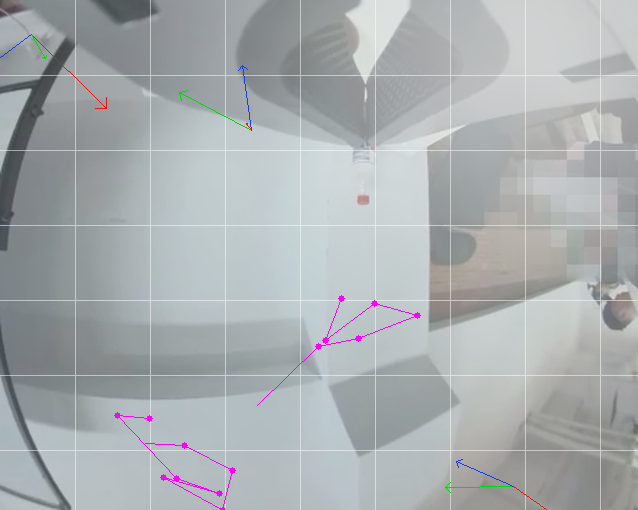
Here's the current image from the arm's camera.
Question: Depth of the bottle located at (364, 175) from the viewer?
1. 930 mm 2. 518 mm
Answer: 2. 518 mm

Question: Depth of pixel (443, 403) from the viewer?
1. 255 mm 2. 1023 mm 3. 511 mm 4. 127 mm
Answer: 3. 511 mm

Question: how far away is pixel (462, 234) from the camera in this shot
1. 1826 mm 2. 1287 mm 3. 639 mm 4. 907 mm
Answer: 4. 907 mm

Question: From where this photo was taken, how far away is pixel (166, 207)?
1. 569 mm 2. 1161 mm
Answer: 1. 569 mm

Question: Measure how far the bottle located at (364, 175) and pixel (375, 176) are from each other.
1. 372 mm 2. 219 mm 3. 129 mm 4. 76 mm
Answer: 3. 129 mm

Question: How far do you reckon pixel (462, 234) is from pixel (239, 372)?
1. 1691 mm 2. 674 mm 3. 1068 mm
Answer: 3. 1068 mm

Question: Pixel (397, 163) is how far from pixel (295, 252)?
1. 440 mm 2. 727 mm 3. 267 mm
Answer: 1. 440 mm

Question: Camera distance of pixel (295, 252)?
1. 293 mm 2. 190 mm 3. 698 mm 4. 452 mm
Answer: 3. 698 mm

